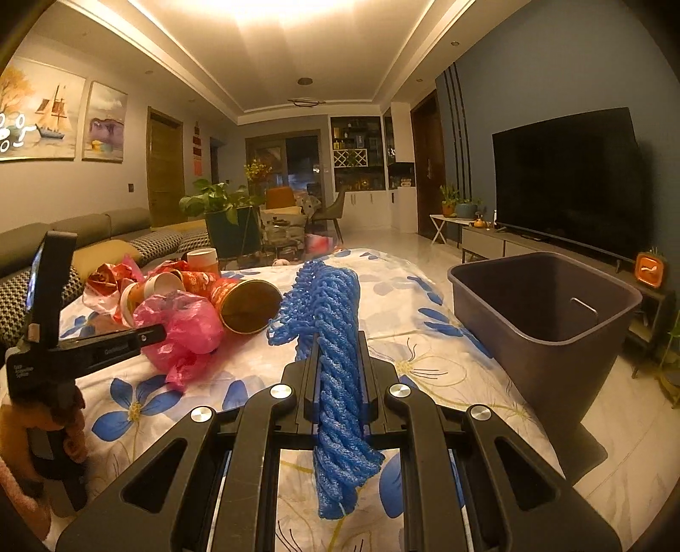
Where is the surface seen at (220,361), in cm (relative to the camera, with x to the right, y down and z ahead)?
(-12.4, 8.6, 24.5)

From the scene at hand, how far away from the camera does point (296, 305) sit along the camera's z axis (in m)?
0.160

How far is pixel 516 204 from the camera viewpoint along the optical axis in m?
1.744

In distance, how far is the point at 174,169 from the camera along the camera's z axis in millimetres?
2909

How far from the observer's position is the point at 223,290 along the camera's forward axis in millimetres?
281

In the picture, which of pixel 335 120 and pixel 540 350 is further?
pixel 335 120

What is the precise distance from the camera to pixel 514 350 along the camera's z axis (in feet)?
0.628

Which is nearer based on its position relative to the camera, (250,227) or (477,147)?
(250,227)

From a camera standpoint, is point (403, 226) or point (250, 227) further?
point (403, 226)

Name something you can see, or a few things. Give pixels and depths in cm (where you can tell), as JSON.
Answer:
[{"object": "blue foam net sleeve", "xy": [336, 323]}, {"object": "grey bin", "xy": [548, 323], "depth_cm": 35.1}]

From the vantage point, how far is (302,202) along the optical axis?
3.538 metres

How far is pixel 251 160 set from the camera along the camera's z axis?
485.4 centimetres

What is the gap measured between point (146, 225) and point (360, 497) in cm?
283.4

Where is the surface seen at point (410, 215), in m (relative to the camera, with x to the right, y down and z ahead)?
(1.291, -1.166, 4.562)

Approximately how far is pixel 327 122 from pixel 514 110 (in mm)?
3926

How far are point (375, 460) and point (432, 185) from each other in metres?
4.293

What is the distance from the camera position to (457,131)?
2.679m

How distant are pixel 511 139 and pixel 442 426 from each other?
2.361 m
